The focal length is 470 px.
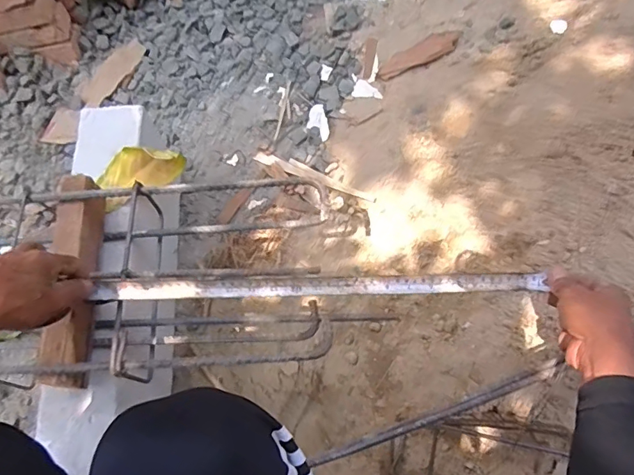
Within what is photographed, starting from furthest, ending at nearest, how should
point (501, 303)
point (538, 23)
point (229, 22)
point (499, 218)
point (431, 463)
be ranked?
point (229, 22)
point (538, 23)
point (499, 218)
point (501, 303)
point (431, 463)

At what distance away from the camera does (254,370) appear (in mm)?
750

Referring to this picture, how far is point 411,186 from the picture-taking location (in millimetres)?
830

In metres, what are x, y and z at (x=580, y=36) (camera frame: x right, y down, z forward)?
(0.450, -0.340, 0.812)

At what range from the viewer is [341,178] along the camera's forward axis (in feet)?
2.85

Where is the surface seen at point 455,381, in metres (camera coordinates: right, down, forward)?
(0.209, 0.217, 0.682)

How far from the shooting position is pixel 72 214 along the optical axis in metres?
0.61

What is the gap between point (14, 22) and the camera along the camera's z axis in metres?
0.98

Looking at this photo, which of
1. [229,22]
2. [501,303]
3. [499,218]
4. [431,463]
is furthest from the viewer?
[229,22]

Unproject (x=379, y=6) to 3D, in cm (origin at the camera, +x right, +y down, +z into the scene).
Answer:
(12.9, -46.4, 98.4)

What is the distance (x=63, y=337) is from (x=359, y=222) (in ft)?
1.59

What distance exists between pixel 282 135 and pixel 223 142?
117 millimetres

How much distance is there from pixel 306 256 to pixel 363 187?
0.16 meters

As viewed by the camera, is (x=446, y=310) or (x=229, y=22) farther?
(x=229, y=22)

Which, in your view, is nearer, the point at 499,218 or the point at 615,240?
the point at 615,240

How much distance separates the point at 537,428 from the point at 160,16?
110.0 cm

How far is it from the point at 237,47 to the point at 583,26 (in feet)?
2.13

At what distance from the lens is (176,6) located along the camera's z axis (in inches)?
42.70

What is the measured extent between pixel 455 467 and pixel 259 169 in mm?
604

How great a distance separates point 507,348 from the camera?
0.66 m

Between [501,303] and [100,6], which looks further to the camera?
[100,6]

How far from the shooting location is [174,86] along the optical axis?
1003 millimetres

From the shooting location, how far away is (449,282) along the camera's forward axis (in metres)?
0.54
